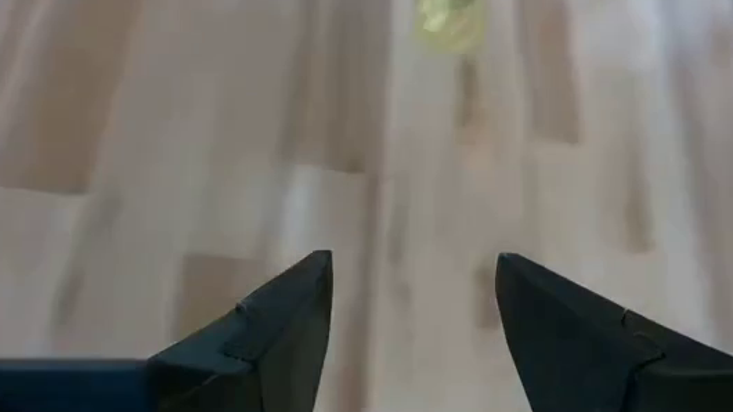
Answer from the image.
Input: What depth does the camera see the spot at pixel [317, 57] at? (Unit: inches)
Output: 9.3 in
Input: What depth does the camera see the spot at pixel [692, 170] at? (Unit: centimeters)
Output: 29.0 cm
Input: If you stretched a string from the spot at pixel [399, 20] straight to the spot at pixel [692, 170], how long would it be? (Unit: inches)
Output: 8.6 in
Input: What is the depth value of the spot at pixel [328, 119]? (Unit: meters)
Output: 0.228 m
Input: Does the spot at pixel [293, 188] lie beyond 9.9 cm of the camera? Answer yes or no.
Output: Yes
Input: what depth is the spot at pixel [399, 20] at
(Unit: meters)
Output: 0.256 m
